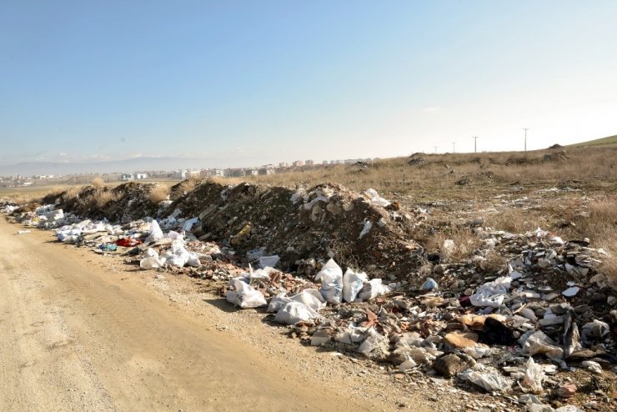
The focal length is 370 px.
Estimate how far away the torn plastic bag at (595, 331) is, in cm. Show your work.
Opposite edges: (581, 330), (610, 330)
True size ≈ 31.0 cm
Apparent size = 610 − 581 = 29 px
Distance from the camera = focal length × true size / apparent size = 370 × 31.0 / 29 = 395.5 cm
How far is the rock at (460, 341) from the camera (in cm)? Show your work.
Opposite edges: (443, 338), (477, 343)
True size ≈ 37.6 cm
Apparent size = √((477 − 443)² + (343 − 338)²) = 34 px
Distance from the camera = focal length × true size / apparent size = 370 × 37.6 / 34 = 409.2 cm
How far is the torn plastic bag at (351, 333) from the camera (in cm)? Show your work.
Opposite edges: (335, 335), (365, 335)
True size ≈ 34.8 cm
Apparent size = 365 − 335 = 30 px
Distance from the camera = focal length × true size / apparent size = 370 × 34.8 / 30 = 429.2 cm
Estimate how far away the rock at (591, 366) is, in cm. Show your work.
Opposite edges: (581, 363), (602, 370)
True size ≈ 21.7 cm
Apparent size = √((602 − 581)² + (370 − 363)²) = 22 px
Distance from the camera = focal length × true size / apparent size = 370 × 21.7 / 22 = 365.0 cm
